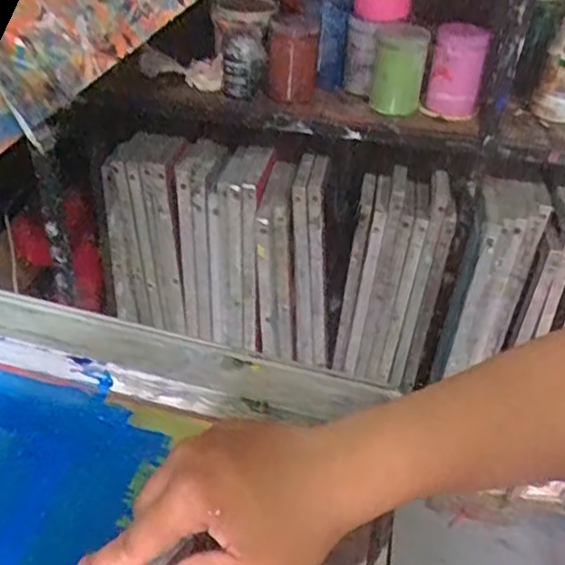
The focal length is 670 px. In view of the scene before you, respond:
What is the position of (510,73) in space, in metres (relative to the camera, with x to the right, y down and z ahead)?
(0.404, -0.370, 1.186)

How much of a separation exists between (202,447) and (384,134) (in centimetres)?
99.9

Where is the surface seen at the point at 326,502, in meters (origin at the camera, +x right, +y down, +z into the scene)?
(0.019, 0.096, 0.287)

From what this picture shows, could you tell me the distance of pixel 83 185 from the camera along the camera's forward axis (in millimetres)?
1407

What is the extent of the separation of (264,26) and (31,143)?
1.467 feet

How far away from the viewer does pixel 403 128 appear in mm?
1198

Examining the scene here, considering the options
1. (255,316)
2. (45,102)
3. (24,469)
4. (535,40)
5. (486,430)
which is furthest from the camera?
(255,316)

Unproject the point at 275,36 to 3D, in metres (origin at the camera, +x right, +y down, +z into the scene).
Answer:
(-0.013, -0.429, 1.173)

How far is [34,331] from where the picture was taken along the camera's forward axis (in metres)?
0.403

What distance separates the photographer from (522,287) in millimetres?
1290

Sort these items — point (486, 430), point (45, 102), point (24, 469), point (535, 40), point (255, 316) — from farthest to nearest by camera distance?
point (255, 316), point (535, 40), point (45, 102), point (24, 469), point (486, 430)

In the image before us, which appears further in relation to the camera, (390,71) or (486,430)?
(390,71)

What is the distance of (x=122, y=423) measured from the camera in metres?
0.390

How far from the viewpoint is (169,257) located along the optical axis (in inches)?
53.76

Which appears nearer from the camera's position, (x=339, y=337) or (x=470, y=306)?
(x=470, y=306)

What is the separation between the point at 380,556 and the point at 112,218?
115.2 centimetres

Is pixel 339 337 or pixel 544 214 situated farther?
pixel 339 337

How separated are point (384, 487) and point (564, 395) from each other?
0.091m

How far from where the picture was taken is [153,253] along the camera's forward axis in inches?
54.03

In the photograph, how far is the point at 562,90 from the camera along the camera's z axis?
1223mm

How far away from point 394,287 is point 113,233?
1.944 ft

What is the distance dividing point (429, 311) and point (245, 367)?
3.487ft

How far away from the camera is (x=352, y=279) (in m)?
1.367
